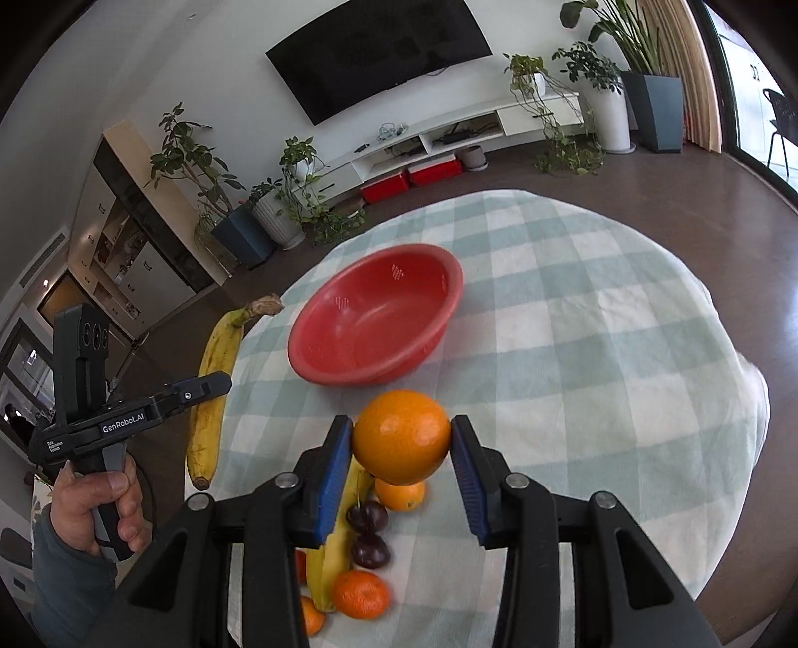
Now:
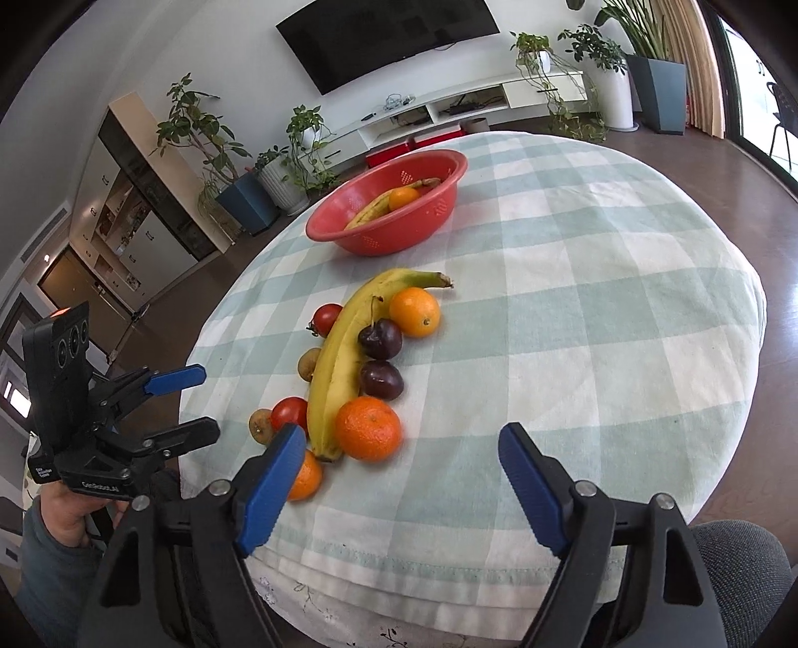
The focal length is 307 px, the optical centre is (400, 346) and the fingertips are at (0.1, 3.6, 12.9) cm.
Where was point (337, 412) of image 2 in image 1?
[333, 583]
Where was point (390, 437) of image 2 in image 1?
[380, 605]
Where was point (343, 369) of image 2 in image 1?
[335, 542]
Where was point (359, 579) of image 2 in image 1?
out of view
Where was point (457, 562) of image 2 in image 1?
out of view
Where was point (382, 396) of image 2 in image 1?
[371, 567]
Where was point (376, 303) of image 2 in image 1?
[361, 477]
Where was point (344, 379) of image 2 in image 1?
[337, 549]
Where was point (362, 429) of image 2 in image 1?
[357, 602]
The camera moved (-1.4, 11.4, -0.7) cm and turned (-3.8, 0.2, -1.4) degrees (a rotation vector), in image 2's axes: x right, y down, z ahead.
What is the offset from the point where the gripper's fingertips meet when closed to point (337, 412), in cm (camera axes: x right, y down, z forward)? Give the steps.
Match in image 1: (333, 583)
Lens distortion: too large to triangulate
Depth by eye ≈ 18.8 cm
Right of the camera ≈ -4.0 cm
Down from the camera ≈ 4.2 cm
Offset = (right, down, depth) - fingertips = (-4.0, 4.2, 18.8) - (0.1, 3.6, 12.9) = (-4.1, 0.6, 5.9) cm
Between the fingers? no
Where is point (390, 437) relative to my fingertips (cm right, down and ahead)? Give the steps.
Match in image 1: (380, 605)
Lens distortion: too large to triangulate
Depth by eye ≈ 16.5 cm
Right of the camera ≈ -0.5 cm
Down from the camera ≈ 5.1 cm
Offset = (right, down, depth) - fingertips = (-0.5, 5.1, 16.5) - (0.1, 3.6, 12.9) = (-0.6, 1.5, 3.6) cm
Between the fingers? no
